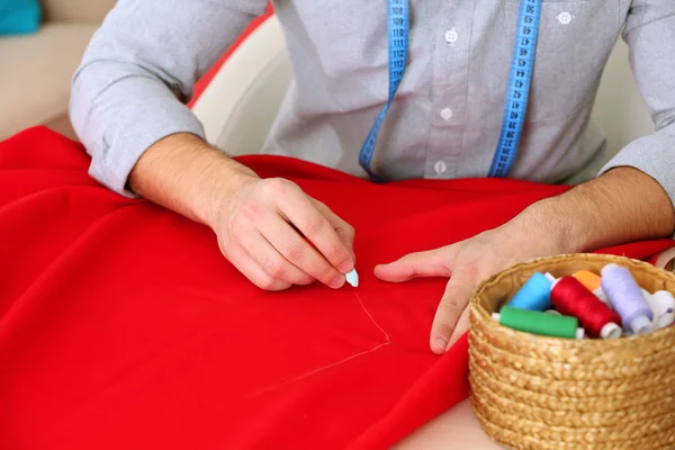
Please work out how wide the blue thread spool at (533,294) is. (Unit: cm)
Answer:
I'd say 2.3 centimetres.
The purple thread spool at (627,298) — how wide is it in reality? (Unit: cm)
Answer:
Something like 2.2 centimetres.
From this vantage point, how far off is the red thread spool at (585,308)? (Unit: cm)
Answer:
About 87.8 centimetres from the camera.
